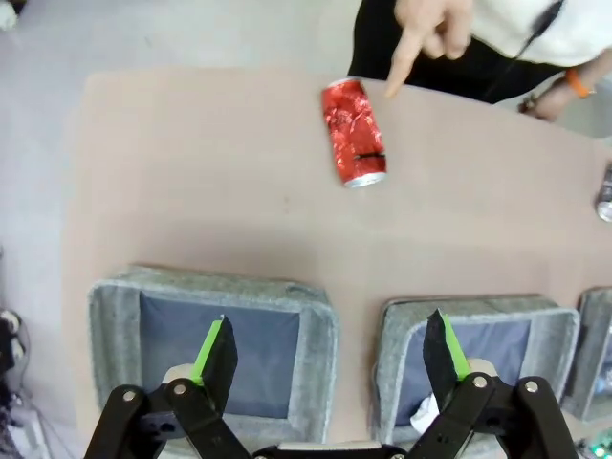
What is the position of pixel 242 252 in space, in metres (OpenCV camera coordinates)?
(-0.084, 0.021, 0.423)

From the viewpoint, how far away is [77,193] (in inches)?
16.04

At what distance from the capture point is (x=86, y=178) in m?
0.408

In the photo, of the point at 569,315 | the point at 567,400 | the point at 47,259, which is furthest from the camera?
the point at 47,259

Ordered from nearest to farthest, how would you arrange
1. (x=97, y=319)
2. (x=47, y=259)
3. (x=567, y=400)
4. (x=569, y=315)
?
(x=97, y=319), (x=569, y=315), (x=567, y=400), (x=47, y=259)

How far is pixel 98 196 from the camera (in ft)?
1.344

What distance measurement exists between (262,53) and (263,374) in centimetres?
129.3

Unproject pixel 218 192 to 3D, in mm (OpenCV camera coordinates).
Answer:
(-114, -54, 420)

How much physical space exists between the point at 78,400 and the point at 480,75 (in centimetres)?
80.5

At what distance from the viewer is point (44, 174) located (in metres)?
1.241

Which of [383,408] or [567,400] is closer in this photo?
[383,408]

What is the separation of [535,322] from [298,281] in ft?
1.208

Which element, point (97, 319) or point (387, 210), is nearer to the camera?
point (97, 319)

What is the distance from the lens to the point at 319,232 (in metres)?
0.428

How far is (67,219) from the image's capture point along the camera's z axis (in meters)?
0.407

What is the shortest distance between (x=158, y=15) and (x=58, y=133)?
709 millimetres

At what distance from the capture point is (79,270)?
41.0 centimetres

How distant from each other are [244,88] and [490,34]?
0.330 meters

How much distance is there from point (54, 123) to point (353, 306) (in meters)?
1.604

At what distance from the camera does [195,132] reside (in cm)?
41.7

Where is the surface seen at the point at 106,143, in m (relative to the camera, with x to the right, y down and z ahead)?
(-0.280, -0.126, 0.409)

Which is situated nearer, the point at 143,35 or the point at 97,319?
the point at 97,319

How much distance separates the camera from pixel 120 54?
4.135 feet
